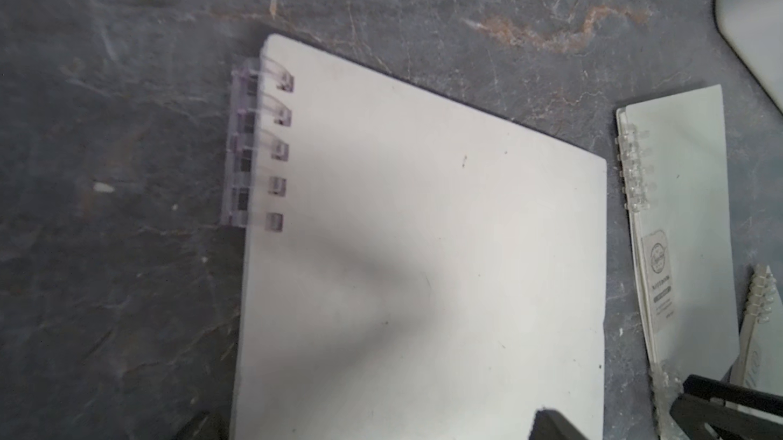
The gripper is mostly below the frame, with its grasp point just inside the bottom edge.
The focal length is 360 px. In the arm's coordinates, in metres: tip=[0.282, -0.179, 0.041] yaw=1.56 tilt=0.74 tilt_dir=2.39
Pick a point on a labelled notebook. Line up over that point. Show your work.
Labelled notebook: pixel (421, 215)
Spot straight below the gripper: (328, 401)
Gap right in the picture: about 0.036 m
Gap up in the picture: about 0.058 m
Picture right, in the arm's axes = (cos(yaw), sin(yaw)) = (cos(1.56), sin(1.56)) = (0.011, 1.000)
Picture up, in the arm's axes = (-sin(yaw), cos(yaw)) = (-1.000, 0.011)
Move = gap right * picture right + gap up * picture up = 0.036 * (0.011, 1.000) + 0.058 * (-1.000, 0.011) = (-0.058, 0.037) m
Goal = tip + move = (0.282, -0.179) + (-0.058, 0.037) = (0.224, -0.142) m
Length of the move = sqrt((-0.058)^2 + 0.037^2) = 0.069 m
Already lined up (within 0.02 m)? 0.069 >= 0.02, so no
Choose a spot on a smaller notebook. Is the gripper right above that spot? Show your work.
Smaller notebook: pixel (766, 363)
Spot straight below the gripper: (328, 401)
Gap right in the picture: about 0.439 m
Gap up in the picture: about -0.053 m, after correcting for the viewing angle (in raw pixels, the point is above the landing spot)
Picture right, in the arm's axes = (cos(yaw), sin(yaw)) = (cos(1.56), sin(1.56)) = (0.011, 1.000)
Picture up, in the arm's axes = (-sin(yaw), cos(yaw)) = (-1.000, 0.011)
Move = gap right * picture right + gap up * picture up = 0.439 * (0.011, 1.000) + (-0.053) * (-1.000, 0.011) = (0.058, 0.438) m
Goal = tip + move = (0.282, -0.179) + (0.058, 0.438) = (0.340, 0.259) m
Length of the move = sqrt(0.058^2 + 0.438^2) = 0.442 m
Lined up (within 0.02 m)? 0.442 >= 0.02, so no
